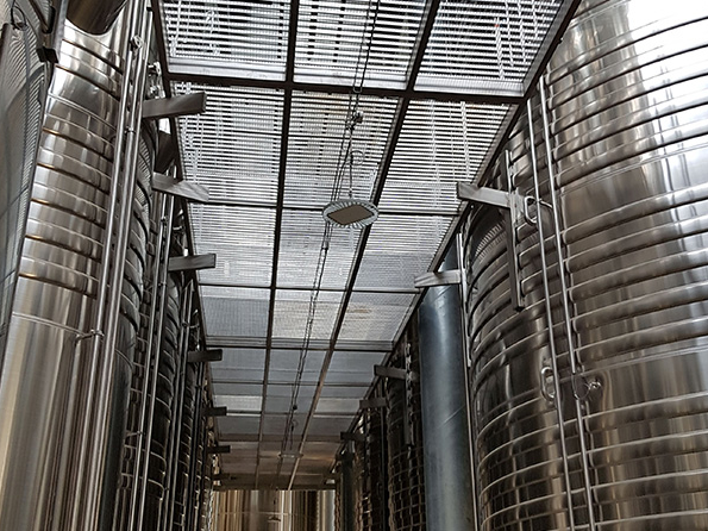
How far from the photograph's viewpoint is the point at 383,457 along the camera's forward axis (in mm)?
13561

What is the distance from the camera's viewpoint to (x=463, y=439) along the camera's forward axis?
9600 millimetres

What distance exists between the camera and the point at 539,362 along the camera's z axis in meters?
5.69

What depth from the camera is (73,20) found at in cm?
418

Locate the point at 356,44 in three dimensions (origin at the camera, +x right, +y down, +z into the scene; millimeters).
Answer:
(18, -1678, 6247)

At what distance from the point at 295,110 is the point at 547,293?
2697 mm

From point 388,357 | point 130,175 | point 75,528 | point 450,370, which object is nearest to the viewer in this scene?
point 75,528

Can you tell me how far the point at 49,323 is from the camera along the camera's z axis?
4435mm

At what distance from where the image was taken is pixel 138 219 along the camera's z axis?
5808 mm

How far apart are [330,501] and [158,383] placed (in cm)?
1749

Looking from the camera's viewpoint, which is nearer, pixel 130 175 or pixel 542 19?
pixel 130 175

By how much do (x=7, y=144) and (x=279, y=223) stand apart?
6.06 m

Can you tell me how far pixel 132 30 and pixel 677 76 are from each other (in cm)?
350

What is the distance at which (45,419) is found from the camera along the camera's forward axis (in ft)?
14.2

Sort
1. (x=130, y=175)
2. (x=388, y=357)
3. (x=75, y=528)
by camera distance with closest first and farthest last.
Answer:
(x=75, y=528), (x=130, y=175), (x=388, y=357)

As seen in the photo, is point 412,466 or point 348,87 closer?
point 348,87

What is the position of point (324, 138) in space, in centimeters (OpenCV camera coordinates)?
(-27, -113, 732)

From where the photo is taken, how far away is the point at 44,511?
419 centimetres

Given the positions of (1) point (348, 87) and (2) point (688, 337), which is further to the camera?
(1) point (348, 87)

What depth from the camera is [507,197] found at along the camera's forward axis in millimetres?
6369

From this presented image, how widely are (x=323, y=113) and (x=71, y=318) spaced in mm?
3133

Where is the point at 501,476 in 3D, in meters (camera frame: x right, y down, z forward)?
(1.11, 1.59, 6.20)

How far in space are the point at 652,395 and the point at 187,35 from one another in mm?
4127
